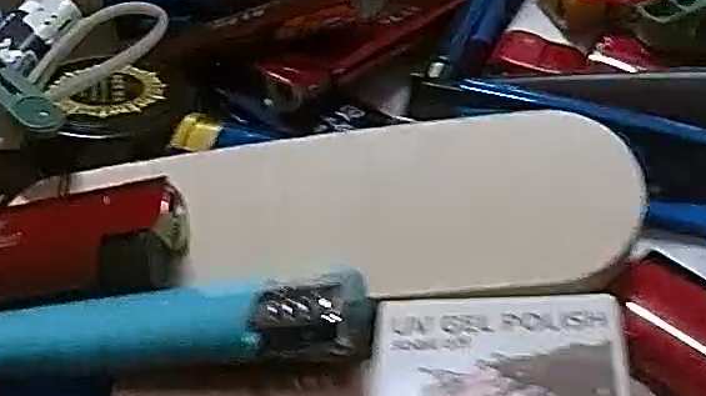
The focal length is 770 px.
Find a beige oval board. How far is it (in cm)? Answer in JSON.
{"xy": [489, 201], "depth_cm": 13.3}
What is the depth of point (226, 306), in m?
0.118
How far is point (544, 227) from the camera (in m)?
0.130
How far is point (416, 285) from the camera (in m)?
0.130
